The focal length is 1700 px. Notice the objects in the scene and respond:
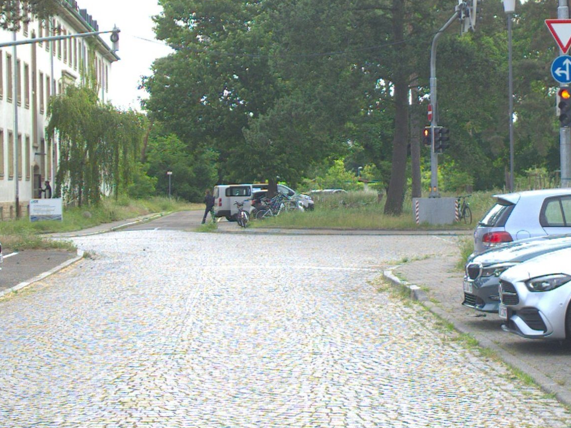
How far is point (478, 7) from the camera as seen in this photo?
51.7 metres

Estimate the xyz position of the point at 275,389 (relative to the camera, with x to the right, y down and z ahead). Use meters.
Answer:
(-0.08, 1.32, 12.83)

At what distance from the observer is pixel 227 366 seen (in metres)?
14.3

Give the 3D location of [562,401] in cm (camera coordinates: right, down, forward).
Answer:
(205, 139, 1260)

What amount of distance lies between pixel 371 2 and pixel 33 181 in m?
24.0

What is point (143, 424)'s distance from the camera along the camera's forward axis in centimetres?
1085

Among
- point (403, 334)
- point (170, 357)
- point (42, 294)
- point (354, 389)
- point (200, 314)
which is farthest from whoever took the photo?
point (42, 294)

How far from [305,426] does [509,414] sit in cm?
170

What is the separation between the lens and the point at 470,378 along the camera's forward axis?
1395 cm

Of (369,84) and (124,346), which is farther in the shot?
(369,84)

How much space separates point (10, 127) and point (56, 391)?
2392 inches

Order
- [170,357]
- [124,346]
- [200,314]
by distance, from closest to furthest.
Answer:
[170,357] < [124,346] < [200,314]

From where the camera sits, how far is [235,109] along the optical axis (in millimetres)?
77096

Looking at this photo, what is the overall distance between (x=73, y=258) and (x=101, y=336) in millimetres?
19696

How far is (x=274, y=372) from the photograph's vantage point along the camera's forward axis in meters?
13.9

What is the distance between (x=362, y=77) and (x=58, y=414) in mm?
53197

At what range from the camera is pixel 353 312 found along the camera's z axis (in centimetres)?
2085

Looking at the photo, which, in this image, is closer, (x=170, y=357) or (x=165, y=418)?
(x=165, y=418)

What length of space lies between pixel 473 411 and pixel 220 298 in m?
11.8

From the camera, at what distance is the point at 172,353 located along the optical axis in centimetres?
1577

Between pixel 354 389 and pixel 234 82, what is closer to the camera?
pixel 354 389

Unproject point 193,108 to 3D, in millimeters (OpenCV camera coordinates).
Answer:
(-4173, -4754, 77268)

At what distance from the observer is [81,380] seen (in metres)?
13.4
